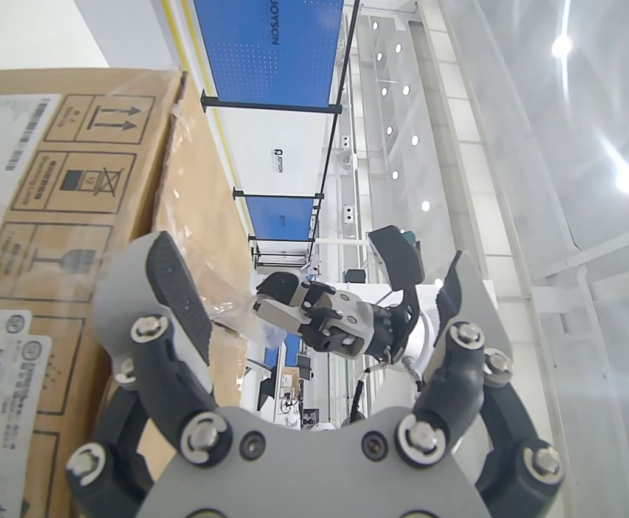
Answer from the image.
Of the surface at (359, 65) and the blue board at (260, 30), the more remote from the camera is the surface at (359, 65).
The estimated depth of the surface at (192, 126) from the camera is 0.2 meters.
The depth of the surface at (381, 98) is 9.2 meters.
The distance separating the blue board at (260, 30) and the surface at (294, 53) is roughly 0.3 meters.
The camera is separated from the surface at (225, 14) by 1.7 meters.
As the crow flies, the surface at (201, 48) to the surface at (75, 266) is 2.5 meters.
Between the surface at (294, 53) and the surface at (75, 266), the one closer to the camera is the surface at (75, 266).
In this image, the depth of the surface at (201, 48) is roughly 1.9 meters.
